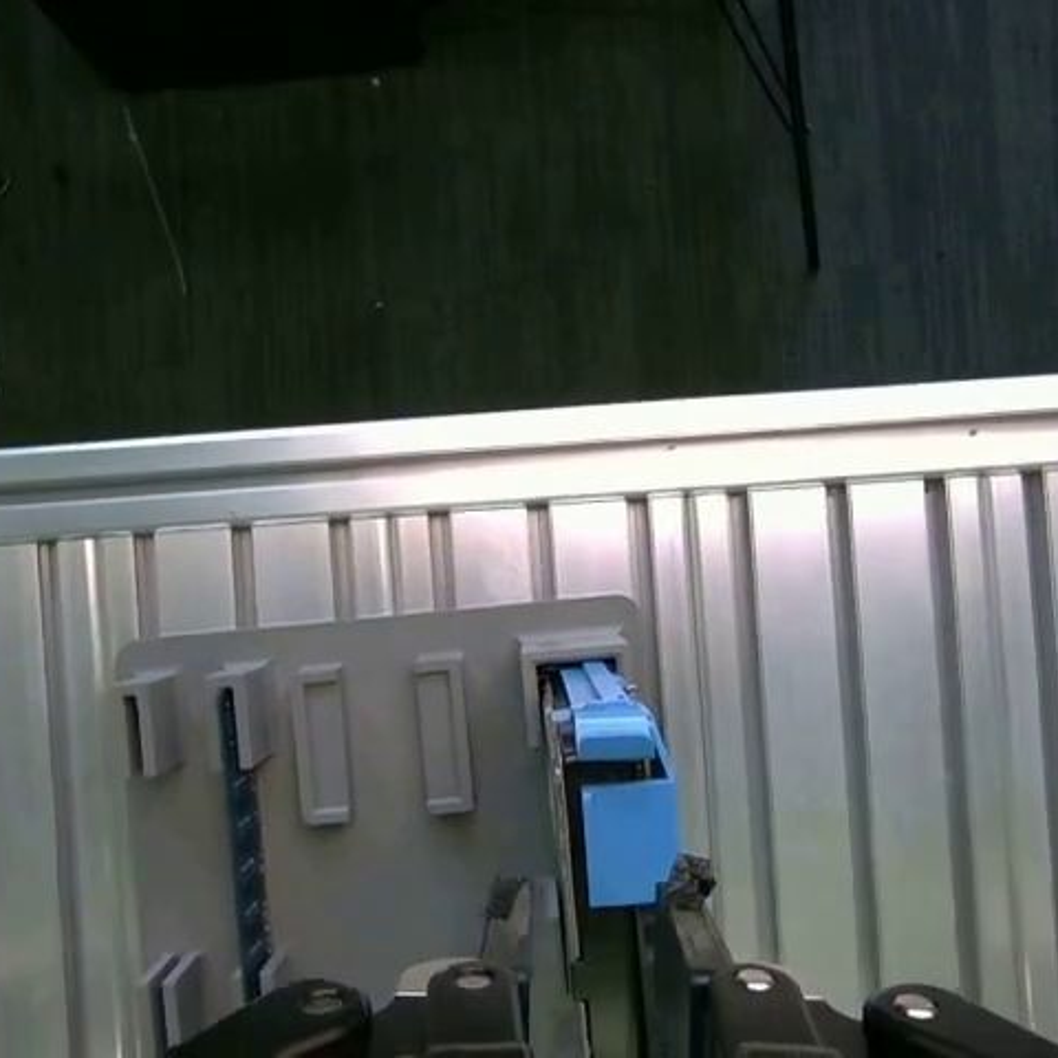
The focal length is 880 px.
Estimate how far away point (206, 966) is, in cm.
33.4
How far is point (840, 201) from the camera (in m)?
1.138
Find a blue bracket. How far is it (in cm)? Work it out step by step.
Location: (627, 803)
Edge pixels: (581, 788), (672, 775)
Apparent size = √((672 − 581)² + (788 − 775)²) = 92 px
Actual size ≈ 2.1 cm
Distance from the camera = focal length × actual size ÷ apparent size = 880 × 2.1 ÷ 92 = 20.1 cm
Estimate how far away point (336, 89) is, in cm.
113.4
